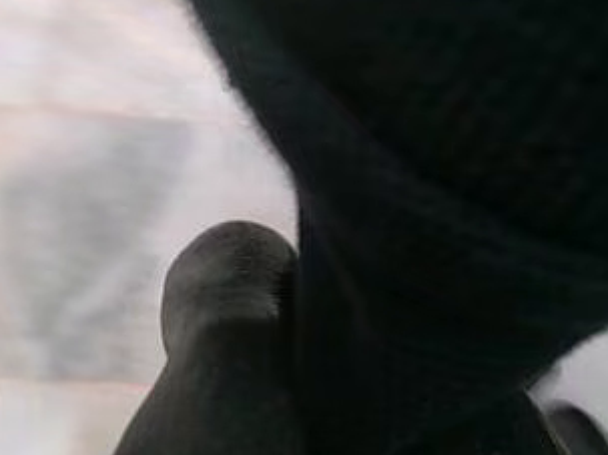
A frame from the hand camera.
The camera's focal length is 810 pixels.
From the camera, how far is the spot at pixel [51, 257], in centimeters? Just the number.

68.5

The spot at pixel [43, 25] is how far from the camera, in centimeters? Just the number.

76.3

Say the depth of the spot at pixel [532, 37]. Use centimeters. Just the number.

5.7

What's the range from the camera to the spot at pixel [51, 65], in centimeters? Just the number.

75.0

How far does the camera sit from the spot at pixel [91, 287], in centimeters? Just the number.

68.2

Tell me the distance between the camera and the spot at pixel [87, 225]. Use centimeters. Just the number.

69.8

